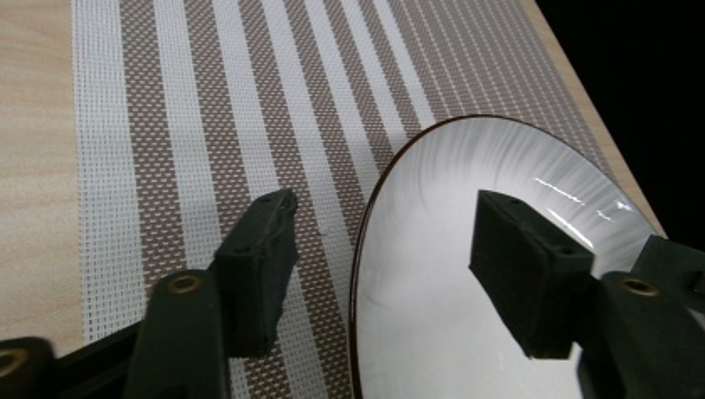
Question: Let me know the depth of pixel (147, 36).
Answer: roughly 5.3 in

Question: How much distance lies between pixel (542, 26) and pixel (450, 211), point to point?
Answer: roughly 9.3 in

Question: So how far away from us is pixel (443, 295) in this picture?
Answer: roughly 5.8 in

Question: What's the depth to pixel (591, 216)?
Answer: roughly 7.2 in

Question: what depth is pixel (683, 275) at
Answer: roughly 5.7 in

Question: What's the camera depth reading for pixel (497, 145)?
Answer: roughly 6.5 in

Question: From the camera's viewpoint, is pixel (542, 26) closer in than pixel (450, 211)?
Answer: nope

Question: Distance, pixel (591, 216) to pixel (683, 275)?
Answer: roughly 1.8 in

